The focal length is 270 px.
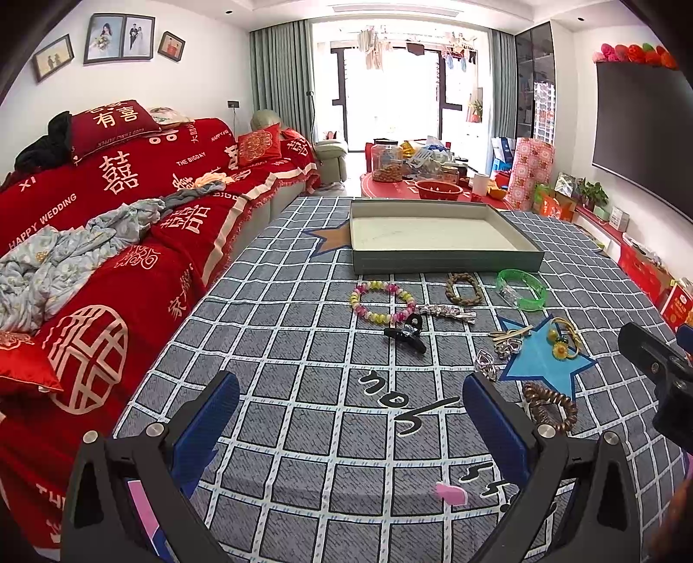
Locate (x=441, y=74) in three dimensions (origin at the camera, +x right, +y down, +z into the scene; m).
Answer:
(1.601, -3.869, 3.249)

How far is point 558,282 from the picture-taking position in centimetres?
31.6

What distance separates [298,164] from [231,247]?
1.269m

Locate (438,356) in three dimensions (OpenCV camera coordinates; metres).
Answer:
(0.081, 0.054, 0.230)

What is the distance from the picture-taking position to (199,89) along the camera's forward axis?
1631mm

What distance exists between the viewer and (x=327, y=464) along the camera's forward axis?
157 mm

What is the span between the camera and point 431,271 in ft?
1.110

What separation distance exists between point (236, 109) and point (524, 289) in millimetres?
3310

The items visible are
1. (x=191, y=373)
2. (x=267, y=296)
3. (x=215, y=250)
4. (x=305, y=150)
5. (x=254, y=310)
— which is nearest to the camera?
(x=191, y=373)

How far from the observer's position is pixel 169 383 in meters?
0.205

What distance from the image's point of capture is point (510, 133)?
2504 mm

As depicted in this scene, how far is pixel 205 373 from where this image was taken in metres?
0.221

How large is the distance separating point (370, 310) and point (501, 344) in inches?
5.63

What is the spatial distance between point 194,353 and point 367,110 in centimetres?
494.6

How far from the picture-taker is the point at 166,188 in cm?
120.4

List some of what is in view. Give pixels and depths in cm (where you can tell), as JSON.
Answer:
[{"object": "yellow flower hair tie", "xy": [561, 344]}, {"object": "silver hair clip", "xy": [446, 311], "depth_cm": 26.9}, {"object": "red-draped sofa", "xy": [108, 208]}, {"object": "braided brown ring", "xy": [464, 289]}, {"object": "brown spiral hair tie", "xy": [547, 406]}, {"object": "beaded bracelet", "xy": [382, 300]}]

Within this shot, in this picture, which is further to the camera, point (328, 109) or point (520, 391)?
point (328, 109)

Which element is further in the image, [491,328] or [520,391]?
[491,328]
